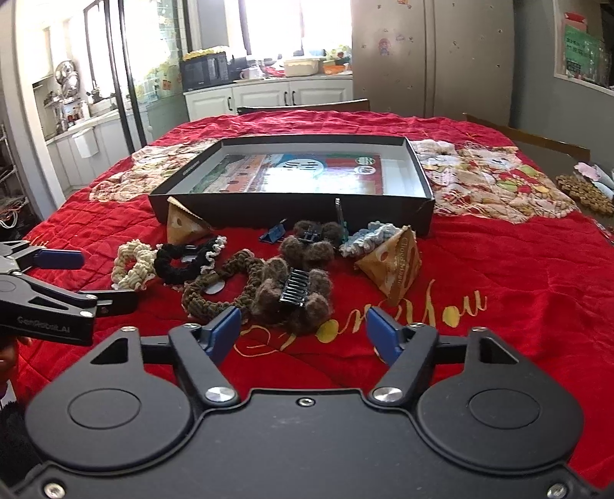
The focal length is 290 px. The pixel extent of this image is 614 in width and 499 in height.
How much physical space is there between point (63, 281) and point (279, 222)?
276 mm

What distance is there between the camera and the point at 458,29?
100.0cm

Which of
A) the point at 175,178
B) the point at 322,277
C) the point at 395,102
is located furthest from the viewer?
the point at 395,102

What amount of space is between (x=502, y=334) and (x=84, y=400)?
23.1 cm

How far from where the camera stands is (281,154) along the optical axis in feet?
1.512

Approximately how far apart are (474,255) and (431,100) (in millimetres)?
1393

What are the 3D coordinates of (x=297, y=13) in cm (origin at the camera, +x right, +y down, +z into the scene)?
(-6.4, -186.3, 178.0)

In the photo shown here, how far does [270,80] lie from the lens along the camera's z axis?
1.766 m

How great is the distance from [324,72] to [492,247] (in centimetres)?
199.4

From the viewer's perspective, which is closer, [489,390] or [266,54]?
[489,390]

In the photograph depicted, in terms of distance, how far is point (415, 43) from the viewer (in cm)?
112.4

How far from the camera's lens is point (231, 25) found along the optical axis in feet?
6.121

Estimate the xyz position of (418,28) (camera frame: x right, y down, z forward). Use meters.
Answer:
(0.572, -1.086, 1.067)

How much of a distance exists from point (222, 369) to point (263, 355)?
0.030 metres

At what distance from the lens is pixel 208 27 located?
1904 mm

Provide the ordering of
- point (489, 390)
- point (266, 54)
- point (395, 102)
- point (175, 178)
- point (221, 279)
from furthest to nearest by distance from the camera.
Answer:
point (266, 54) > point (395, 102) > point (175, 178) > point (221, 279) > point (489, 390)

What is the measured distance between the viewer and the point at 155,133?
1.969 metres

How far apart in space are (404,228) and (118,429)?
0.670ft

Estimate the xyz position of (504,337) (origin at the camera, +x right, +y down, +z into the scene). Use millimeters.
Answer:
(144, 69, 162)

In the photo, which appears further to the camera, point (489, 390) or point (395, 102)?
point (395, 102)

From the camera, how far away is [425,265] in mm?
235

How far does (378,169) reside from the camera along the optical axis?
1.278 ft

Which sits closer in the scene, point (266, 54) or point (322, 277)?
point (322, 277)
